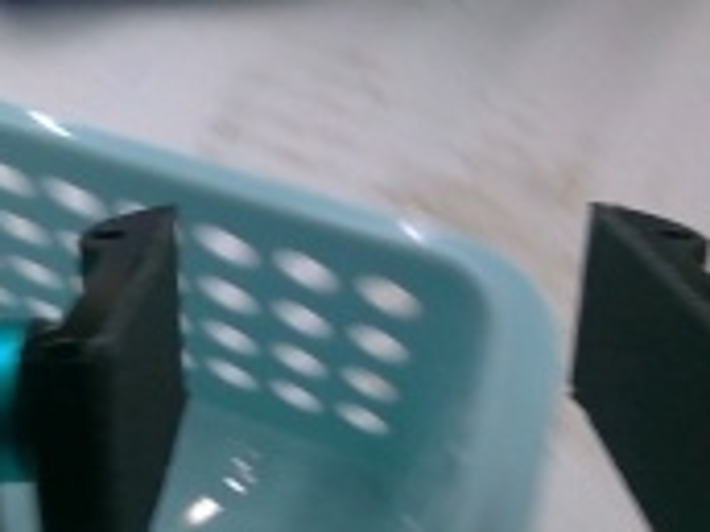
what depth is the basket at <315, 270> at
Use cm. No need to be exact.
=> 17 centimeters
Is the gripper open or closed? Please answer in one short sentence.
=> The gripper is open.
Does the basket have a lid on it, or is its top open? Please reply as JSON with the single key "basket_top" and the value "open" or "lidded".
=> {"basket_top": "open"}
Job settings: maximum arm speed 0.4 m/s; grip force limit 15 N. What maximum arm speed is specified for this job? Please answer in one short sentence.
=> The maximum arm speed is 0.4 m/s.
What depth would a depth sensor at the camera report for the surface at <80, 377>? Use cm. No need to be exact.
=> 8 centimeters
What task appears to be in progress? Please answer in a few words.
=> Possibly grasping the basket's rim
